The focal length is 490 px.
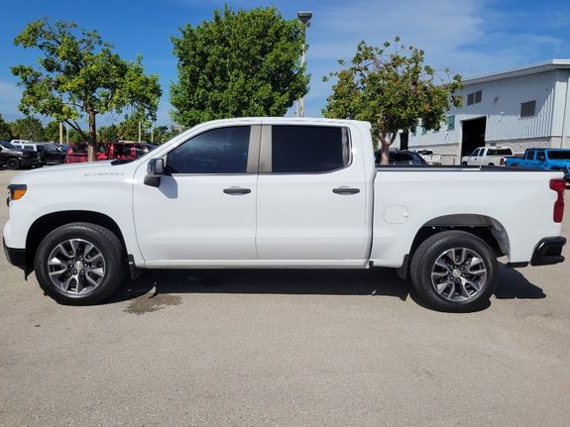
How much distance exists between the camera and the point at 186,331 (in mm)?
4477

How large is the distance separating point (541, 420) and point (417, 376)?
84cm

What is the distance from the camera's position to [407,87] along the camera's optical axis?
25.6m

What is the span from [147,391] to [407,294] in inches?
132

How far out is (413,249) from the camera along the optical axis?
5.40m

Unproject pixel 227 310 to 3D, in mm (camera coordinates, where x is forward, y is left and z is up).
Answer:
(5036, 590, -995)

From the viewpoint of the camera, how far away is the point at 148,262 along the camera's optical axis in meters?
5.03

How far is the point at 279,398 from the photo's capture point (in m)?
3.36

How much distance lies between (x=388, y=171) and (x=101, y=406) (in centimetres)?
335

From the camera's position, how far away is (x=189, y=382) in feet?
11.6

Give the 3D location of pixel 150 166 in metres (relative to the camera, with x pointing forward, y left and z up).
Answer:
(4.74, 1.31, 0.45)

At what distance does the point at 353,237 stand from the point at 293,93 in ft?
58.1

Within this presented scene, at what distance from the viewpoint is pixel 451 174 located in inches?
196

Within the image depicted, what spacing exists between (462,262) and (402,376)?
184 centimetres

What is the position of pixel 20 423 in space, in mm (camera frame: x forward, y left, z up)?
(2997, 1622, -1287)

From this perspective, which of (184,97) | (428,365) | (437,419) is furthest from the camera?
(184,97)

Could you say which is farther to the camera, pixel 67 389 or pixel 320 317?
pixel 320 317

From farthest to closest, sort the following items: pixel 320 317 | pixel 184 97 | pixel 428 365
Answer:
pixel 184 97 > pixel 320 317 > pixel 428 365

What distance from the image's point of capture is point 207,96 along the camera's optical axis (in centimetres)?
2128

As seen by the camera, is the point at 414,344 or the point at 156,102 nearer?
the point at 414,344

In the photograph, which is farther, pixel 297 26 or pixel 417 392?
pixel 297 26

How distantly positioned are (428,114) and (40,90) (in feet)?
63.6

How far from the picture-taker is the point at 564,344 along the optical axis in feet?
14.3
